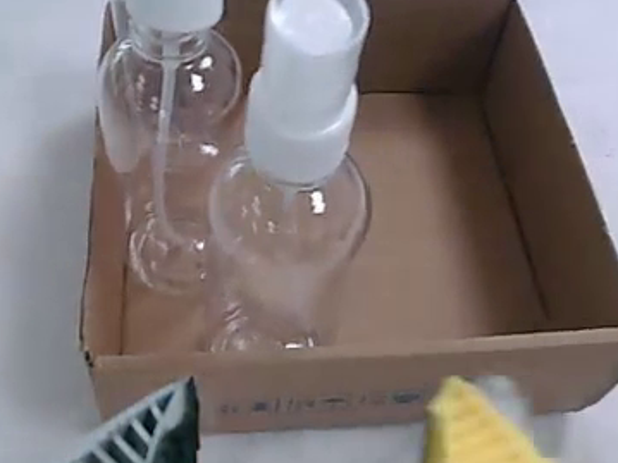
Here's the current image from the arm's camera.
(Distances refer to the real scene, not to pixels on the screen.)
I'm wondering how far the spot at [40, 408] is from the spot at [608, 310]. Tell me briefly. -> 0.194 metres
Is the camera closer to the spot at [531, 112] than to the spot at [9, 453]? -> nope
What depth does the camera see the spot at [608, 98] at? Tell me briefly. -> 0.368 metres from the camera.
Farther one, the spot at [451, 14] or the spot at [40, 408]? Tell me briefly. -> The spot at [451, 14] is the more distant one.
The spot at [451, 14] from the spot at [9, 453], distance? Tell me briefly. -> Roughly 0.240 metres in a straight line.
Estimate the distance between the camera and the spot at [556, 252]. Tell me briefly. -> About 0.299 metres.
